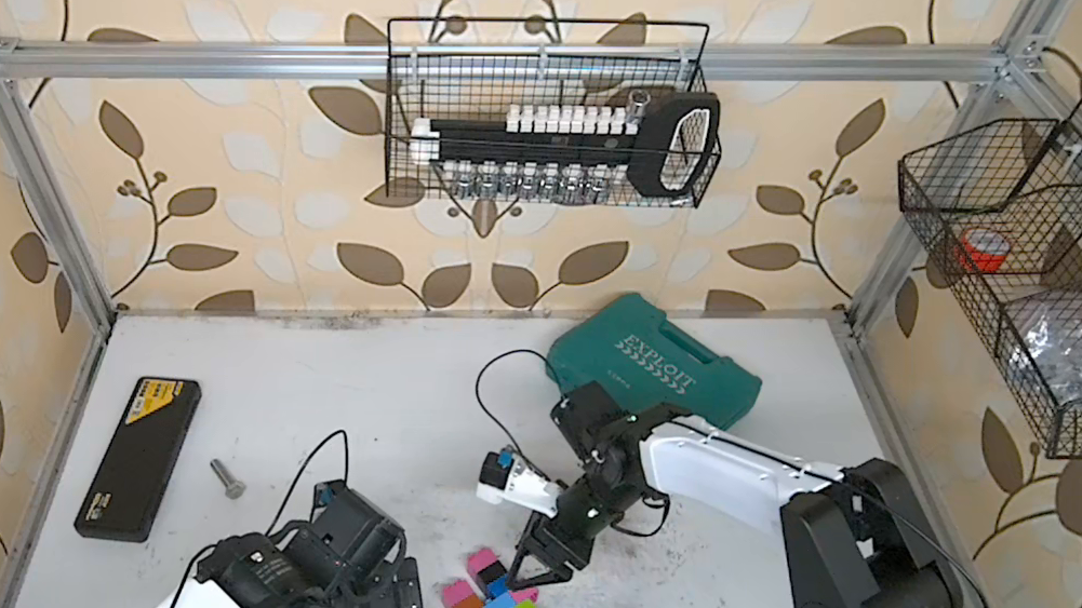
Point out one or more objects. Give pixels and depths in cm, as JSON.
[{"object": "clear plastic bag", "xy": [1056, 336], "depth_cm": 73.1}, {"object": "red tape roll", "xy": [984, 247], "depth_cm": 81.6}, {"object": "black socket holder tool", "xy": [665, 145], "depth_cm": 85.3}]
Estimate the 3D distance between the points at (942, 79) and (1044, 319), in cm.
42.2
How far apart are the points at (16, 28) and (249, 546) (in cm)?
73.4
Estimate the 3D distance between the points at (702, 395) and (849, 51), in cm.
44.5
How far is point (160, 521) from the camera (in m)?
1.010
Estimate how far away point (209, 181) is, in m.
1.079
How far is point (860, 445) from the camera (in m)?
1.085
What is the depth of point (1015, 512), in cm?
95.0
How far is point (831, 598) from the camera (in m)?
0.529
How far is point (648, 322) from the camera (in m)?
1.160
